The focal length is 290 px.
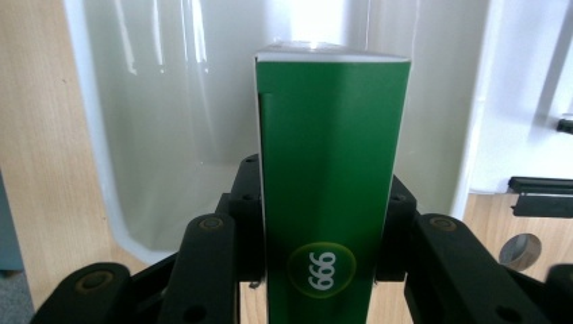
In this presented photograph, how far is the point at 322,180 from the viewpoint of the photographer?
6.9 centimetres

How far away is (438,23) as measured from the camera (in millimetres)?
210

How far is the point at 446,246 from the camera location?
0.067 m

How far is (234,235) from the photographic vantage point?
0.232 ft

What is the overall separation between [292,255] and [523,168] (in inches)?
11.11

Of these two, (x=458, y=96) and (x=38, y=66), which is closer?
(x=458, y=96)

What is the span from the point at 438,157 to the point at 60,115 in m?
0.287

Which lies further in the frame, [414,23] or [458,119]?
[414,23]

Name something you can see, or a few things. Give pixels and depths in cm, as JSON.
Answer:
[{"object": "tall green cardboard carton", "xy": [331, 182], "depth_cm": 6.9}]

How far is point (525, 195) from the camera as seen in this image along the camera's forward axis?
0.255m

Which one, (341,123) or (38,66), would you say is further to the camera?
(38,66)

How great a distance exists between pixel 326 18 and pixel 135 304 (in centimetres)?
23.3

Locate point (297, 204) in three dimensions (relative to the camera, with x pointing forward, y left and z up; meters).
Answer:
(0.072, -0.003, -0.010)

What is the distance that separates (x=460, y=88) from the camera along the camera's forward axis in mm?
150

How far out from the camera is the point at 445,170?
161 millimetres

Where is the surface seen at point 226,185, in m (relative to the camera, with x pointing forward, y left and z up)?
(0.270, 0.054, -0.021)

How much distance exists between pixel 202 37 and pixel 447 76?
178mm

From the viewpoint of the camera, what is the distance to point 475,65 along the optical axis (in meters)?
0.139
